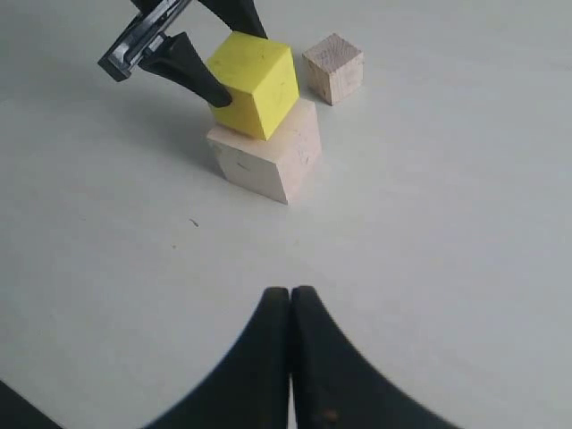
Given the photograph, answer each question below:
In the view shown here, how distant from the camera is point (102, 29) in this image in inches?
26.79

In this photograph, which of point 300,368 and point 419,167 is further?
point 419,167

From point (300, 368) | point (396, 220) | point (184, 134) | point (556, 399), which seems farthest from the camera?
point (184, 134)

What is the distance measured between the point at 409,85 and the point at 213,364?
37.4cm

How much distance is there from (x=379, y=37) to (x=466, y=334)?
1.252 feet

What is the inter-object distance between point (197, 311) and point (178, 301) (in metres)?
0.024

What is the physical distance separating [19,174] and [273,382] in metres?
0.584

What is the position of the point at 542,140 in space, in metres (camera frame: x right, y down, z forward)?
(0.264, -0.059, 0.454)

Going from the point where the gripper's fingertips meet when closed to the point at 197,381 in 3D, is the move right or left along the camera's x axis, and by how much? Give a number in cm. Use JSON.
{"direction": "left", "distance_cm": 7.7}

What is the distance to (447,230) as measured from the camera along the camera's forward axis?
420mm

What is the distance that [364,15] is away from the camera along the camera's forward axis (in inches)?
23.54

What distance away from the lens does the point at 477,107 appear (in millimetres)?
489

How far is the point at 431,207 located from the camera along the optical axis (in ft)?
1.426

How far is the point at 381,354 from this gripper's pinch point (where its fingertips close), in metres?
0.280

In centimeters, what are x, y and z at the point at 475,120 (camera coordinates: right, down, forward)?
(20.7, -8.4, 48.1)

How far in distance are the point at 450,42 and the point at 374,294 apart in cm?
33.9

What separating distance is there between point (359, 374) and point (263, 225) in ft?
1.254

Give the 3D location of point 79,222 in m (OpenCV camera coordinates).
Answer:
(-0.231, 0.027, 0.500)

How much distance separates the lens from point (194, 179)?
1.650 feet

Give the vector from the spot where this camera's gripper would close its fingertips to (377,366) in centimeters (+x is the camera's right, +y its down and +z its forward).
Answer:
(7.5, 10.6, 24.6)

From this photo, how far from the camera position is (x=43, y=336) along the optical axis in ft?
1.422

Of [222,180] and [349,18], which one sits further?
[349,18]

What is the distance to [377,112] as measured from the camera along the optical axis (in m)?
0.509

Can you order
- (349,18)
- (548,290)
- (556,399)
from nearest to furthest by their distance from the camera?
(556,399) < (548,290) < (349,18)

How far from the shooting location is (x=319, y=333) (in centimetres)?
9.0

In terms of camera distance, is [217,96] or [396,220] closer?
[217,96]

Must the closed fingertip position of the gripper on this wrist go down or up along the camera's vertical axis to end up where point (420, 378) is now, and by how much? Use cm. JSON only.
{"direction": "down", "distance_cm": 11.1}
